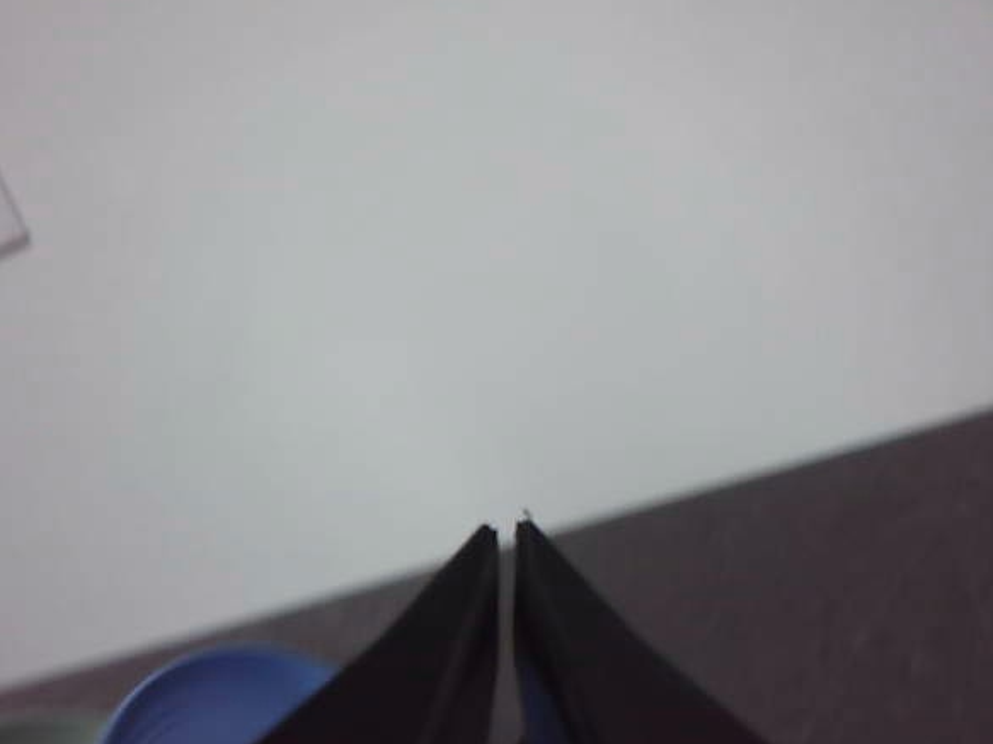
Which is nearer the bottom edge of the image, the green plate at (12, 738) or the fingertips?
The green plate at (12, 738).
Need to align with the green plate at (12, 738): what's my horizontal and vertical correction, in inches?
10.4 inches left and 10.4 inches down.
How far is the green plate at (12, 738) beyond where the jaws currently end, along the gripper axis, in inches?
8.2 inches.
